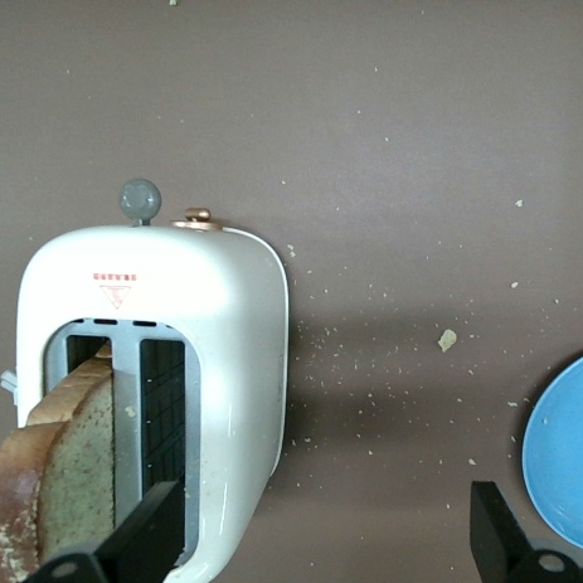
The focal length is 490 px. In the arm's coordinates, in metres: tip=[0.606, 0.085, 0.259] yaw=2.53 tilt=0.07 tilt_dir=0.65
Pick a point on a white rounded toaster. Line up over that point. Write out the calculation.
White rounded toaster: at (210, 328)
Where the gripper would land: (354, 332)
Gap right in the picture ≈ -0.072 m
Gap up in the picture ≈ 0.036 m
Picture right, in the arm's axes = (cos(yaw), sin(yaw)) = (cos(2.53), sin(2.53)) = (-0.819, 0.574)
Picture up, in the arm's axes = (-sin(yaw), cos(yaw)) = (-0.574, -0.819)
Move = gap right · picture right + gap up · picture up = -0.072 · (-0.819, 0.574) + 0.036 · (-0.574, -0.819) = (0.038, -0.071) m
New position = tip + move = (0.606, 0.085) + (0.038, -0.071) = (0.644, 0.014) m
Distance to move = √(0.038² + (-0.071)²) = 0.081 m
Lined up before the move (within 0.02 m)? 0.081 ≥ 0.02, so no
